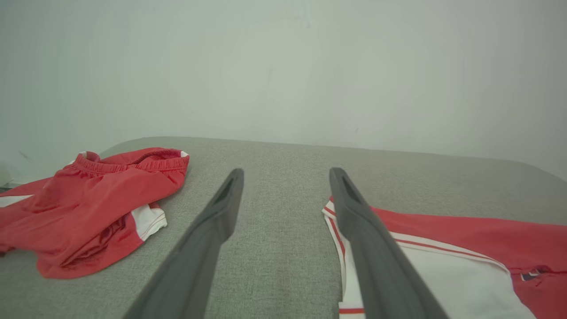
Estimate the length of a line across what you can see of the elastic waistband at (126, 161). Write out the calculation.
True size ≈ 17.1 cm
Endpoints: (72, 163), (188, 159)
Size in the image = √((188 - 72)² + (163 - 159)²) = 116 px
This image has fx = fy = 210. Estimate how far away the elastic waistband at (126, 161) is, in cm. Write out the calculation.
Depth = focal length · true size / size in the image = 210 · 17.1 / 116 = 31.0 cm
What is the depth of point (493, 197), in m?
0.339
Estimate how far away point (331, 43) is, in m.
0.529
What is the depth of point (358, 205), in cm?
8.4
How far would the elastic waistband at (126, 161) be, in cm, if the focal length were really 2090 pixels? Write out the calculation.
Depth = focal length · true size / size in the image = 2090 · 17.1 / 116 = 308.1 cm
